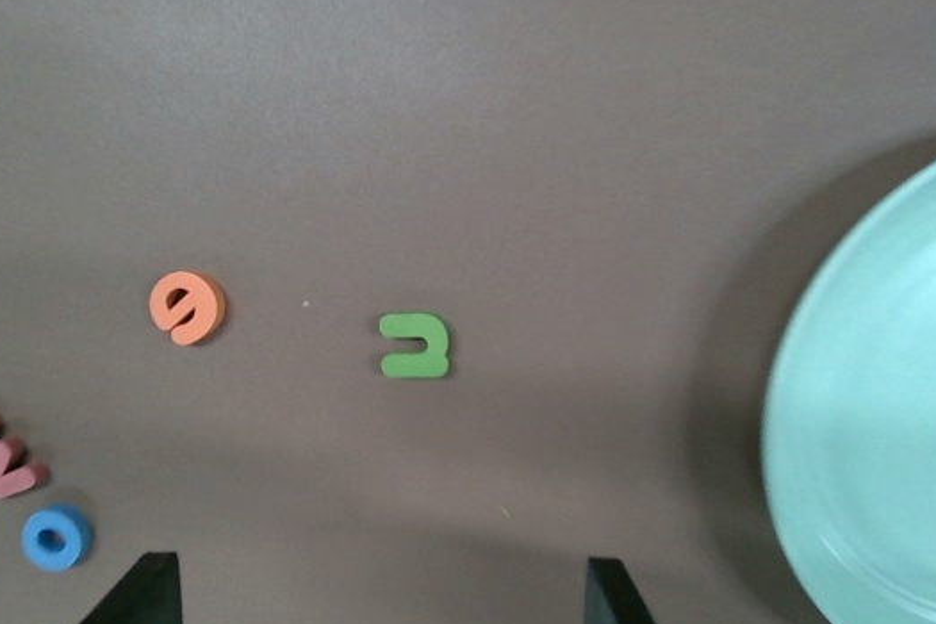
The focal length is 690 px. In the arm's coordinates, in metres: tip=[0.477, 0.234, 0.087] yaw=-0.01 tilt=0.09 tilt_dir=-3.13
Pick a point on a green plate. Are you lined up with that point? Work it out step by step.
Green plate: pixel (901, 484)
Spot straight below the gripper: (426, 451)
Error right in the image ≈ 0.167 m
Error up in the image ≈ -0.007 m
Image right, in the arm's axes = (cos(yaw), sin(yaw)) = (cos(-0.01), sin(-0.01)) = (1.000, -0.010)
Image up, in the arm's axes = (-sin(yaw), cos(yaw)) = (0.010, 1.000)
Move = error right * image right + error up * image up = 0.167 * (1.000, -0.010) + (-0.007) * (0.010, 1.000) = (0.167, -0.009) m
Target = tip + move = (0.477, 0.234) + (0.167, -0.009) = (0.644, 0.225) m
Distance to move = sqrt(0.167^2 + (-0.009)^2) = 0.167 m
Lined up (within 0.02 m)? 0.167 >= 0.02, so no
